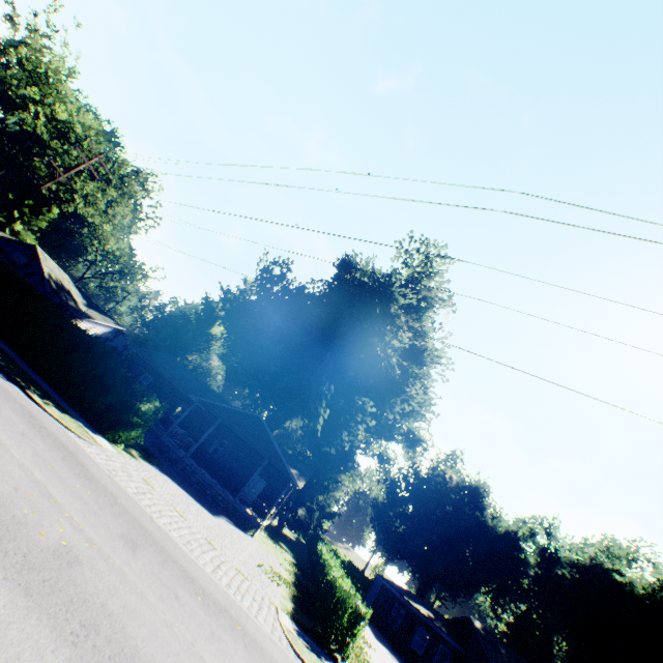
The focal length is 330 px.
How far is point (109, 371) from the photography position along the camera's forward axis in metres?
18.0

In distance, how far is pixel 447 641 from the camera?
2748 cm

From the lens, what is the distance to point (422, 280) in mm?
32469

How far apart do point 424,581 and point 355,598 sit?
44.2m

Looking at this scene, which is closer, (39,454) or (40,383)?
(39,454)

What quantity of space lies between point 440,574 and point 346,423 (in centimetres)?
3341

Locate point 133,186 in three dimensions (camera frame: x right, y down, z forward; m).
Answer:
(-30.93, -22.53, 51.69)

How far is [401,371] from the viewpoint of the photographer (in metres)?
36.7

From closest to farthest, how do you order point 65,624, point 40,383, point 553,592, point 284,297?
1. point 65,624
2. point 40,383
3. point 284,297
4. point 553,592

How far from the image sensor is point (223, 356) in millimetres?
76875

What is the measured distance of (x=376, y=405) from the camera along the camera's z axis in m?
41.4

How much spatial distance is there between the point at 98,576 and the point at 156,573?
2346 mm

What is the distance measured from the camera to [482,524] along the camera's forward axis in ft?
147

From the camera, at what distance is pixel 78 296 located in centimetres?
3666

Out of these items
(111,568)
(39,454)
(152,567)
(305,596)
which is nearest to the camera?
(111,568)

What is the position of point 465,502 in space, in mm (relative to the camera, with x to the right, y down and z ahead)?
(19615, 25067, 48469)

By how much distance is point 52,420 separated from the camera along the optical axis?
13.2m

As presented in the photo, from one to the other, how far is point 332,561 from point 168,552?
1516cm

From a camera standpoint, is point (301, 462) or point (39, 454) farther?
point (301, 462)

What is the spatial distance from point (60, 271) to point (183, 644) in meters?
40.1

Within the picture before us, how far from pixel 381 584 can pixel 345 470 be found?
13724 millimetres

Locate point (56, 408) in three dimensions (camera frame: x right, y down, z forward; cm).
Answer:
(-1209, 339, 1457)
